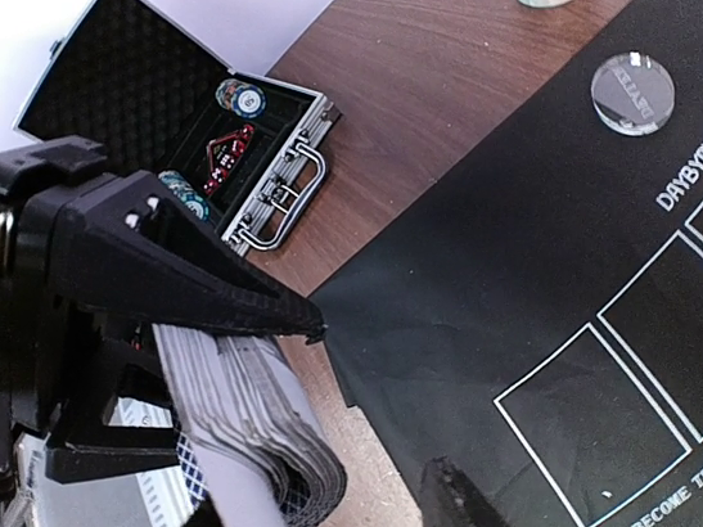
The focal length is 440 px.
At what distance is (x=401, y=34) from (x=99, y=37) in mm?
332

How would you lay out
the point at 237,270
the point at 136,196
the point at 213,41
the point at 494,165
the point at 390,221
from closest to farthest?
the point at 136,196, the point at 237,270, the point at 494,165, the point at 390,221, the point at 213,41

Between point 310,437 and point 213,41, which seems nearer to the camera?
point 310,437

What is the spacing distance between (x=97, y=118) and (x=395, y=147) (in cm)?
35.2

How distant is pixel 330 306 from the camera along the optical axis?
0.322 meters

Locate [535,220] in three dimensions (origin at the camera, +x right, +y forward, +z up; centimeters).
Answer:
(11.7, 26.1, 2.7)

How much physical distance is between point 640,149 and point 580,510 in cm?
21.7

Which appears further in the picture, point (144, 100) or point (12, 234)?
point (144, 100)

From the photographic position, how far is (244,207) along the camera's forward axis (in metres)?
0.390

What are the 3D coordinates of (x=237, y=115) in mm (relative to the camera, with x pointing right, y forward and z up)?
(-136, 488, 177)

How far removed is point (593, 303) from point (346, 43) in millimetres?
384

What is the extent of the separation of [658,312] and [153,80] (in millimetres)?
543

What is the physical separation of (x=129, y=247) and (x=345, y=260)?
25.6cm

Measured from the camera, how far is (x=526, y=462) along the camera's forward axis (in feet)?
0.702

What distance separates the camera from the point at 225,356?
0.107 metres

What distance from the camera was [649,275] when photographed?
20.9cm

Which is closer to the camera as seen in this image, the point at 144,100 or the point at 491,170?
the point at 491,170

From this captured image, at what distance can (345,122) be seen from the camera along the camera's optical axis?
40.3 cm

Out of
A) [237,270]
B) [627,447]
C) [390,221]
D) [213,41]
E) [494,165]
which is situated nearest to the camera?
[237,270]

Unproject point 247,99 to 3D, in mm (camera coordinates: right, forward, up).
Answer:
(-120, 472, 189)

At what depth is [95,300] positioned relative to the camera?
92mm

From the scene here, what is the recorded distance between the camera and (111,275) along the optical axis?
91 mm

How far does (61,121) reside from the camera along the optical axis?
15.84 inches
